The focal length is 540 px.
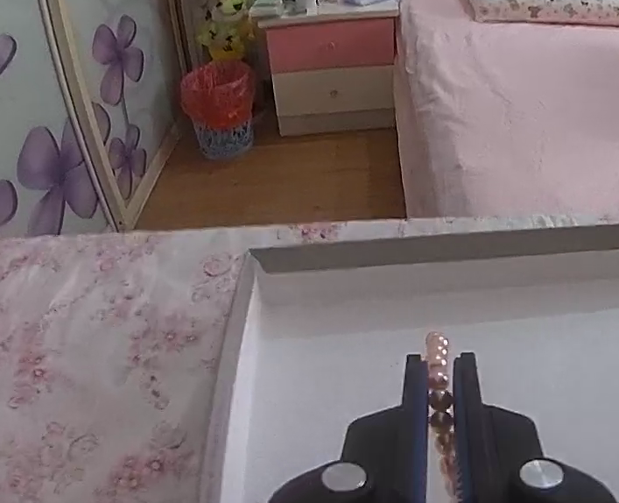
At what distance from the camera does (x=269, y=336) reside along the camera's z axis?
0.25 meters

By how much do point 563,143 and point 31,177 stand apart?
120.6 cm

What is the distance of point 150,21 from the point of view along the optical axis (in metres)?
1.80

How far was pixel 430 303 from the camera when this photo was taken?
0.813 ft

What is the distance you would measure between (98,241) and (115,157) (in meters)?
1.38

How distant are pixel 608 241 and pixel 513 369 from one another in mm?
83

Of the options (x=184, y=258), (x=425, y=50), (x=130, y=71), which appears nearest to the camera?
(x=184, y=258)

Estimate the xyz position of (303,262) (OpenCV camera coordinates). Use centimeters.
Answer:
(-0.3, 0.5, 25.3)

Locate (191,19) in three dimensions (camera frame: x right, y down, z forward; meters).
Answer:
(-0.522, -0.922, 2.027)

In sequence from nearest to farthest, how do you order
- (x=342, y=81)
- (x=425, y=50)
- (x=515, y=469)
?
(x=515, y=469) < (x=425, y=50) < (x=342, y=81)

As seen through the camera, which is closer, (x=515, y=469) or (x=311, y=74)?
(x=515, y=469)

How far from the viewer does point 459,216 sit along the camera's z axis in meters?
0.83

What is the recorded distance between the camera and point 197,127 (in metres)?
1.87

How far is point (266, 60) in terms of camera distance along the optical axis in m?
1.91

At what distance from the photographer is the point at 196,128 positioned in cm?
186.7

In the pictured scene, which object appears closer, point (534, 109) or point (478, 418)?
point (478, 418)

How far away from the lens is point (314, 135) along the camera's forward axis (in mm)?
1952

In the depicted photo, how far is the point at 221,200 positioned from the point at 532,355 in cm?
156.9

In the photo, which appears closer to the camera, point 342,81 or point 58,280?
point 58,280

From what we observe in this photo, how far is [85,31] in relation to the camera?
1362 mm

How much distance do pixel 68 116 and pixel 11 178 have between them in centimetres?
30.9

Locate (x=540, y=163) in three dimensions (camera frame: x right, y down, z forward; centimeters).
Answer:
(40.4, -15.8, 88.0)

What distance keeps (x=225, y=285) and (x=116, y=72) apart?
1.53m
